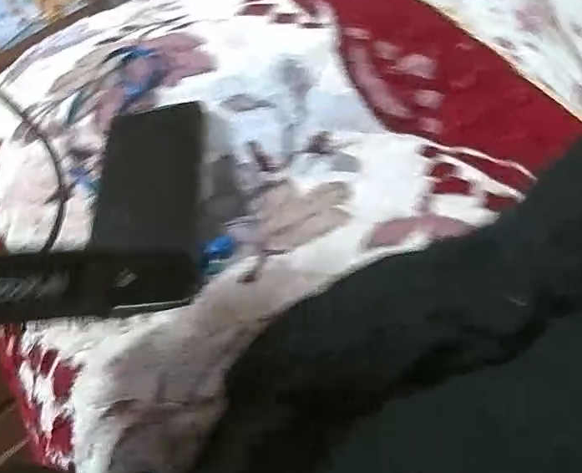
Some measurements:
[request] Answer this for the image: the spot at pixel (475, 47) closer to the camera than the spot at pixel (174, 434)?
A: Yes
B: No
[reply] B: No
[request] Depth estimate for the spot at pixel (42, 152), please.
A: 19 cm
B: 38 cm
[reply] B: 38 cm
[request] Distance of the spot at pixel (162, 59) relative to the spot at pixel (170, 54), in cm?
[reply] 1 cm.
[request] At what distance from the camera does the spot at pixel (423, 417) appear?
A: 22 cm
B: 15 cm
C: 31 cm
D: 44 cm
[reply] B: 15 cm
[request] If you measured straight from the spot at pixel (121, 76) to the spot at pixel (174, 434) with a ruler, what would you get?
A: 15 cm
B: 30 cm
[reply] B: 30 cm
